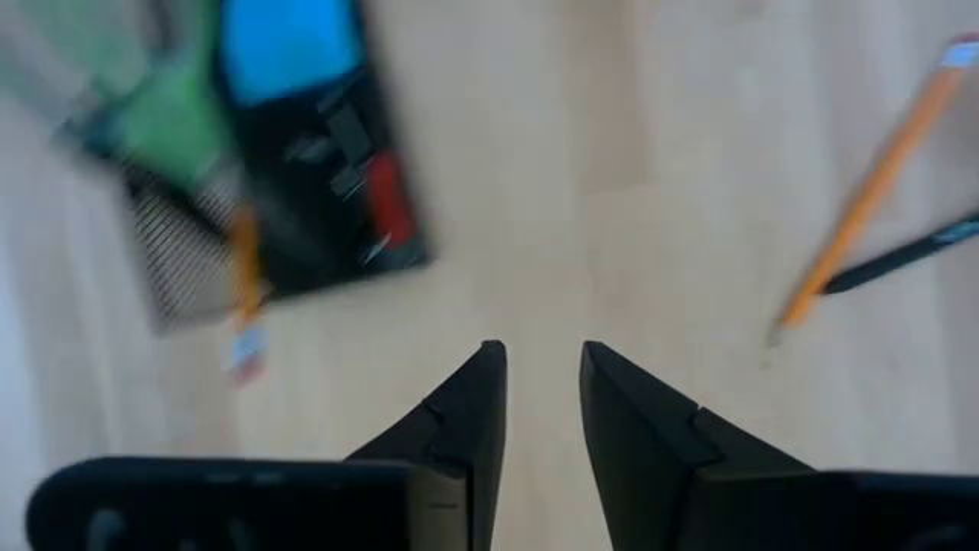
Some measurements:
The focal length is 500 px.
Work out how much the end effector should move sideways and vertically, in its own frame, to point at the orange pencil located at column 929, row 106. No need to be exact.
It's 9 in to the right and 2 in up in the gripper's frame.

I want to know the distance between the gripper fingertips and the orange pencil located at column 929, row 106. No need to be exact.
The gap is 12 in.

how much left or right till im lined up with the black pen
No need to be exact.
Close to 10 in to the right.

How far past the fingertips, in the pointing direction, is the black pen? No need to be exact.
Approximately 7 in.

